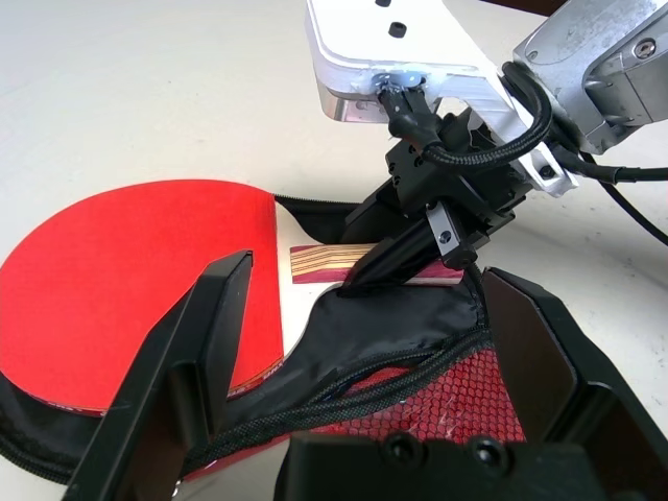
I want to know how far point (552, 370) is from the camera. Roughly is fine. 0.09 m
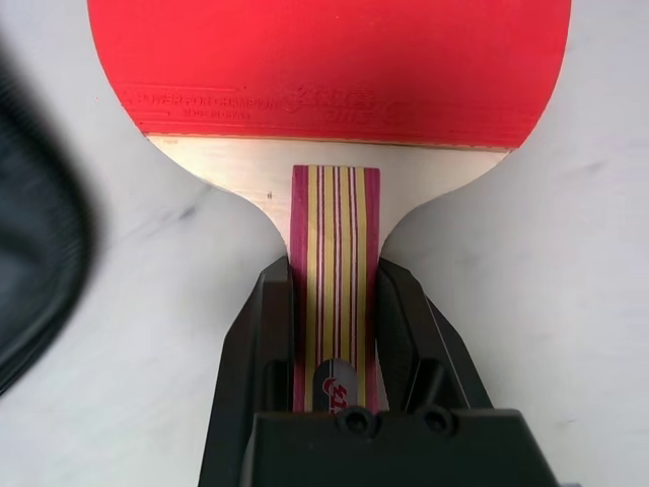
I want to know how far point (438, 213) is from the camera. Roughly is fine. 0.15 m
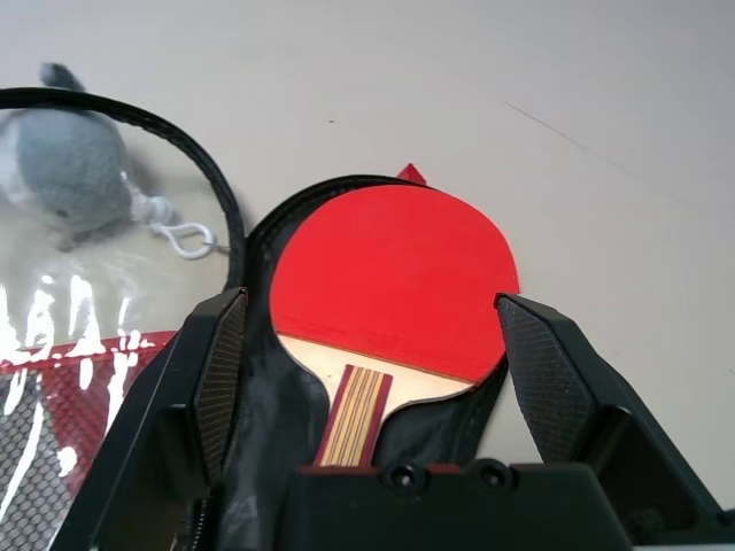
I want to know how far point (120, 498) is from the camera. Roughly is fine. 0.06 m
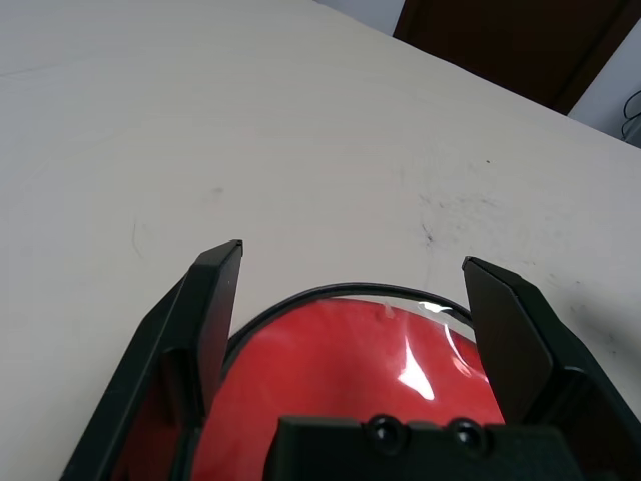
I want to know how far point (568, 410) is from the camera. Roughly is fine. 0.08 m
